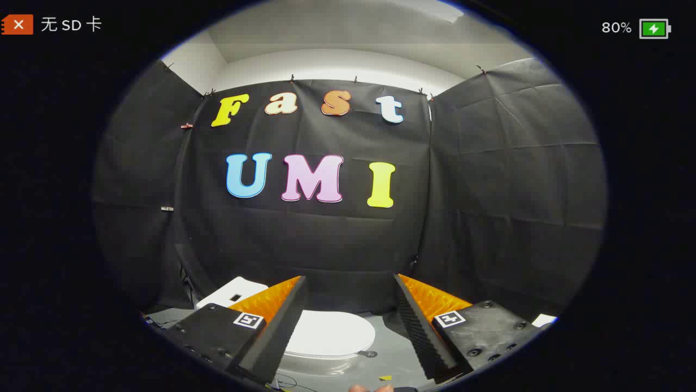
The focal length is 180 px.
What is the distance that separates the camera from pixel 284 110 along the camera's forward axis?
3.305ft

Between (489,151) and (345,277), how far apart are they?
1208 mm

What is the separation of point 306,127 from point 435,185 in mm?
947

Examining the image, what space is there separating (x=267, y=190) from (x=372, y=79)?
125.4cm

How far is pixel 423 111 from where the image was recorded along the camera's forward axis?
3.650ft

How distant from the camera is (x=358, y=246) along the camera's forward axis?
1049mm

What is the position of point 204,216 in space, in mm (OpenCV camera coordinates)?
(-1071, 149, 905)

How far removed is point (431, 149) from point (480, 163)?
17.39 inches

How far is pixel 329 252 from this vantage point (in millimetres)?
1029

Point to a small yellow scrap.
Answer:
[385, 377]

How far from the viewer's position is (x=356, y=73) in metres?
1.07

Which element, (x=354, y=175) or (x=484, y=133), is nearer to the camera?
(x=484, y=133)

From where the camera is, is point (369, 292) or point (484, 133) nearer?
point (484, 133)

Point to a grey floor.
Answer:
(391,348)

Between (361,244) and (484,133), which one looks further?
(361,244)

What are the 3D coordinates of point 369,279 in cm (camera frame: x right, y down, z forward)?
(11.1, 61.8, 106.3)

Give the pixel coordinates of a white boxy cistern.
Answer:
(231, 292)

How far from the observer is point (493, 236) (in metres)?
0.61

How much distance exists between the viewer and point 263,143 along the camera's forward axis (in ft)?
3.23

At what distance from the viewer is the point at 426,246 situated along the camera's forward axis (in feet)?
3.48
